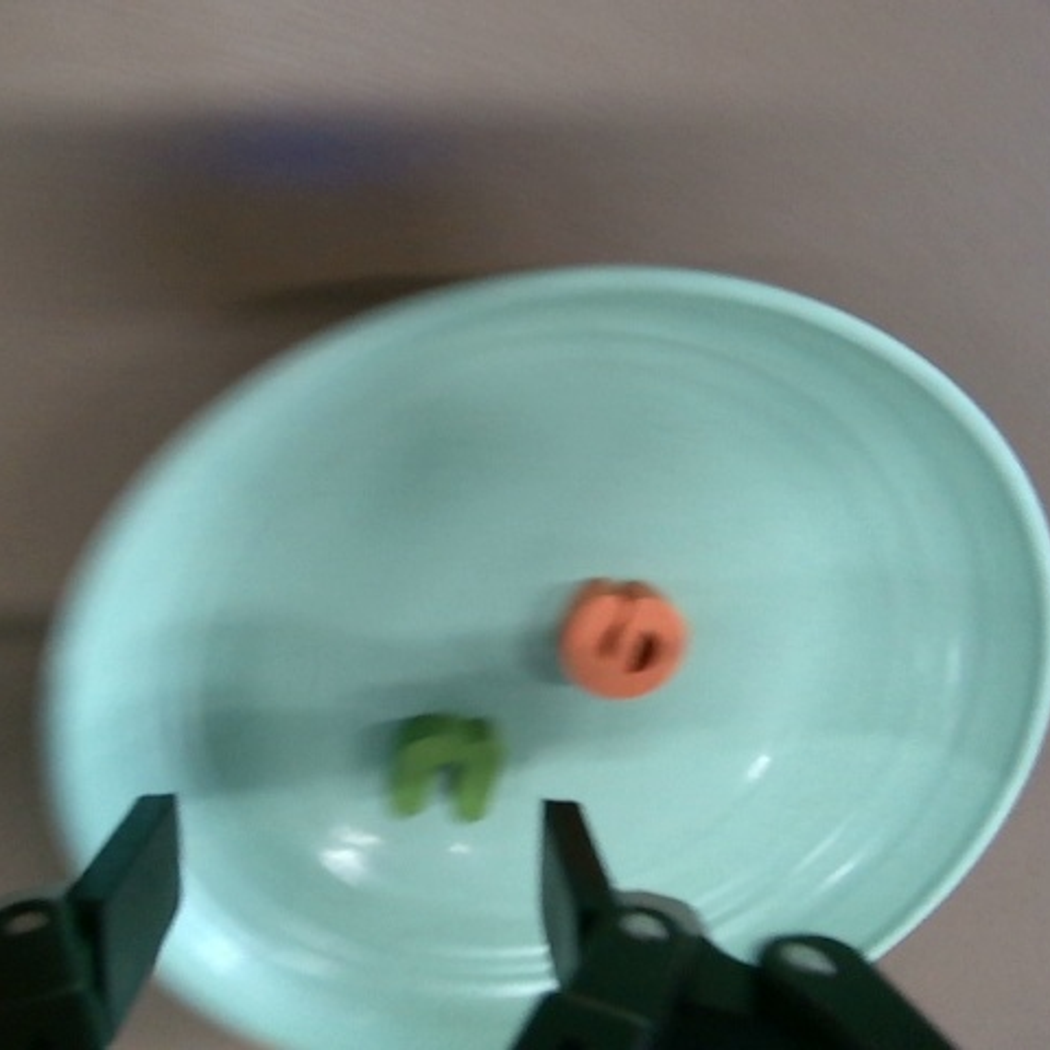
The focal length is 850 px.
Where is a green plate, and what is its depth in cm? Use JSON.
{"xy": [854, 460], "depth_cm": 16.2}
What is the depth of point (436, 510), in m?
0.166
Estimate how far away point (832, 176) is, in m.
0.149
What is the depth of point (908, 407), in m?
0.146
